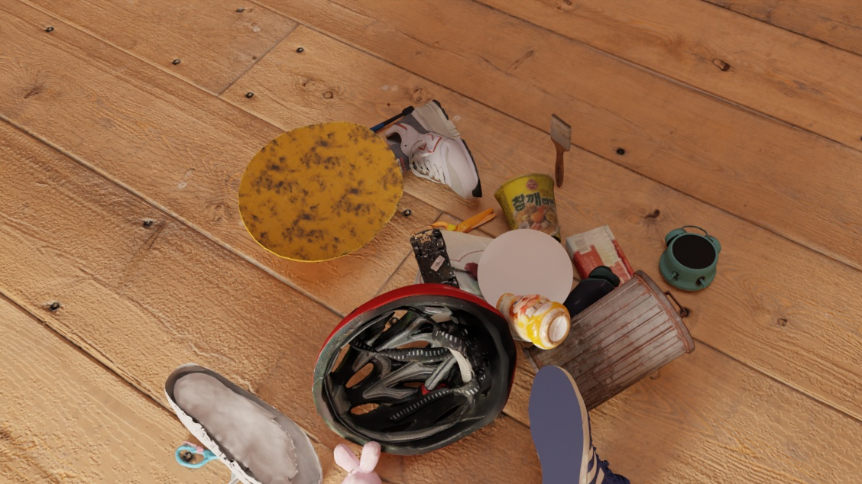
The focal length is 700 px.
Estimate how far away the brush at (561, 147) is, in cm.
115.3
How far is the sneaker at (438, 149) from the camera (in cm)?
119.7
